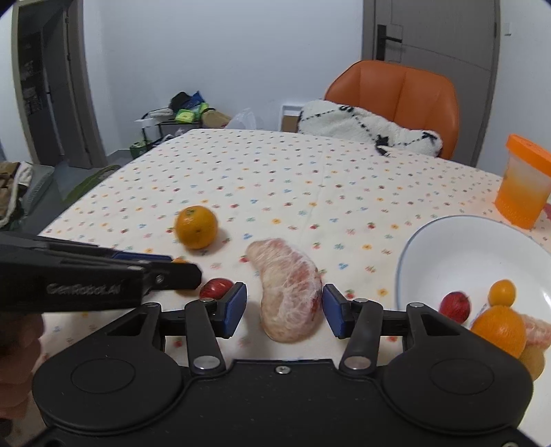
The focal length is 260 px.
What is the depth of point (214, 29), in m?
1.331
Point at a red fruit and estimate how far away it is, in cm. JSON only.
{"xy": [454, 306], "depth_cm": 13.8}
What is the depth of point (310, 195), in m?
0.287
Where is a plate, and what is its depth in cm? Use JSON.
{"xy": [465, 253], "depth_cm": 18.2}
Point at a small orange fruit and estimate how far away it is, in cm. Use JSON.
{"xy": [196, 225], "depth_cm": 20.1}
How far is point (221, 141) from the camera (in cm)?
43.3
